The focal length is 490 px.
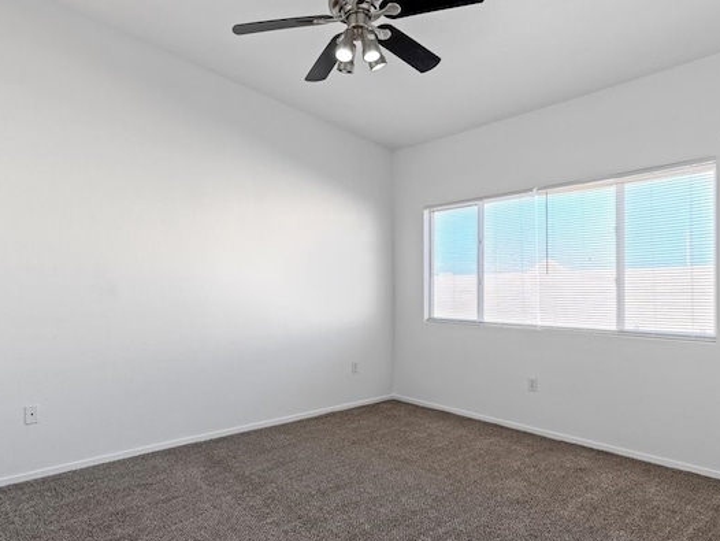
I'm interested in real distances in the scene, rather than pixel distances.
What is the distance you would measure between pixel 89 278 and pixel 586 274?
3.66 m

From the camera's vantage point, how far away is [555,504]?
2.71 metres

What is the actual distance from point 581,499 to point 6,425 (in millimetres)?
3517

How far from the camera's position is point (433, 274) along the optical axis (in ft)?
16.4

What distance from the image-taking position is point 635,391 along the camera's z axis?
3.47 meters

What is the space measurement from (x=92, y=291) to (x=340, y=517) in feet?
7.43

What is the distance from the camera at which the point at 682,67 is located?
10.8ft

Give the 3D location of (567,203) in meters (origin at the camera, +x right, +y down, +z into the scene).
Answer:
(1.64, -0.53, 3.95)

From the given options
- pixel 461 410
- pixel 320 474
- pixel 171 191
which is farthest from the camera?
pixel 461 410

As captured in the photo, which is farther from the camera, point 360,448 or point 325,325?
point 325,325

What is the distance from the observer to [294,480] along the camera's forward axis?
3023mm

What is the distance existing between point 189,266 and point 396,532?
2.48 metres

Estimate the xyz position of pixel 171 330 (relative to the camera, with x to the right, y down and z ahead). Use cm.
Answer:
(-146, 47, 370)

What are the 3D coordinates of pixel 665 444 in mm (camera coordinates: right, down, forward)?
(2060, 1176, 3323)

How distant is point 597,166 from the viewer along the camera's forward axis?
12.2ft

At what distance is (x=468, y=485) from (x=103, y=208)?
10.1 ft

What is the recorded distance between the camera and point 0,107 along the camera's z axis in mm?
3026

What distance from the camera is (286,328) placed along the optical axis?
4.38 m

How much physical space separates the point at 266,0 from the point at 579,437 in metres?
3.78

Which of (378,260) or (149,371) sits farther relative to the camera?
(378,260)

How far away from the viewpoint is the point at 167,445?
3618 mm

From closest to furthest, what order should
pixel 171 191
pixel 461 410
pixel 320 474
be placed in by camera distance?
pixel 320 474 < pixel 171 191 < pixel 461 410
